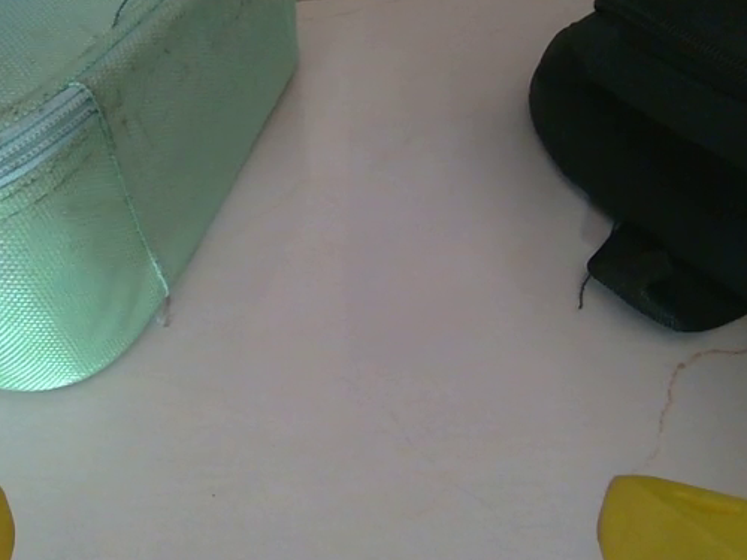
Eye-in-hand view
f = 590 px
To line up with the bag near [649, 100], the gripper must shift right.
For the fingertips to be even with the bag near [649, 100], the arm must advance 0.13 meters.
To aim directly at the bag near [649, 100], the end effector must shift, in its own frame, up.
